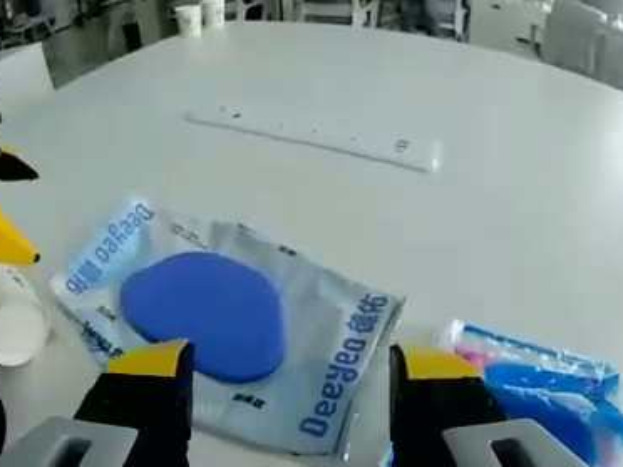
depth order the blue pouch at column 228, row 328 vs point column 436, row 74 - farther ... point column 436, row 74
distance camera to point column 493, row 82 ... 50 cm
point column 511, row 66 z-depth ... 59 cm
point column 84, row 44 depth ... 352 cm
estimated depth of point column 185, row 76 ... 53 cm
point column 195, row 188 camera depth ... 30 cm
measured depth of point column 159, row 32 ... 360 cm
